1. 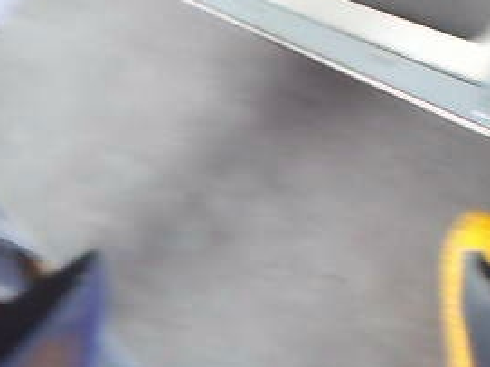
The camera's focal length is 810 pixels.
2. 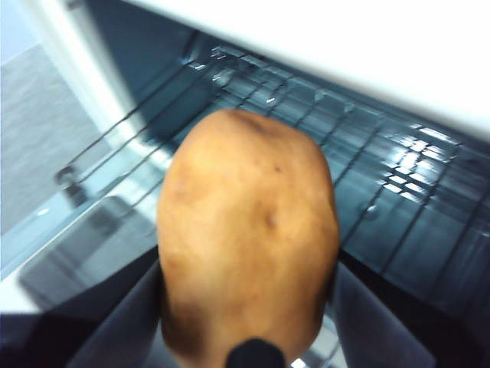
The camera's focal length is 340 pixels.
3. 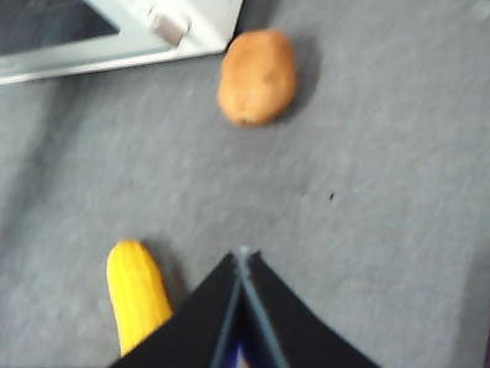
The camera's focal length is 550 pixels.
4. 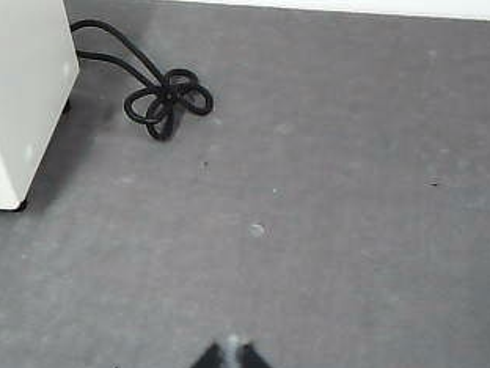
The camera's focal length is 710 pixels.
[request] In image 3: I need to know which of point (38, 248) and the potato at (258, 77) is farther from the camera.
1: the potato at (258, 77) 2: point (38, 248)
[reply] 2
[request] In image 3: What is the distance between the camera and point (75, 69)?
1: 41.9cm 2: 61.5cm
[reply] 2
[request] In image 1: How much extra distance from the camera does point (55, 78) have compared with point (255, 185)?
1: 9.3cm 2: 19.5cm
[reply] 2
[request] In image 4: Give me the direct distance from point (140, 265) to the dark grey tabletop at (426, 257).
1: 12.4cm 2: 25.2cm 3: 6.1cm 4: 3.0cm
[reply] 2
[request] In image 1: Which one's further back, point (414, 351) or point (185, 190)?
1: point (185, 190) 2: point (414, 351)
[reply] 1
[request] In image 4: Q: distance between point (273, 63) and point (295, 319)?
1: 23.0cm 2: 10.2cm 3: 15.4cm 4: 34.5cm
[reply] 4
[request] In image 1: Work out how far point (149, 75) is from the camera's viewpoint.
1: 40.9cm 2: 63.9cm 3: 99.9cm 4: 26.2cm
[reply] 2
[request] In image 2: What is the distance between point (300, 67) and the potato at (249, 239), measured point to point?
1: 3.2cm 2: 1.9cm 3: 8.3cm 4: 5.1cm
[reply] 4
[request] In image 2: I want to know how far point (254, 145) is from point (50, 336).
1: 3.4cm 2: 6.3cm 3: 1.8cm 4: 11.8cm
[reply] 2
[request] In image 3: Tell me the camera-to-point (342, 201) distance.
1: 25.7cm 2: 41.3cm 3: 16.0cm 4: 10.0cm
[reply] 2
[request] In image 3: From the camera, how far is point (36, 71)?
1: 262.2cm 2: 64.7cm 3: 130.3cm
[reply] 2
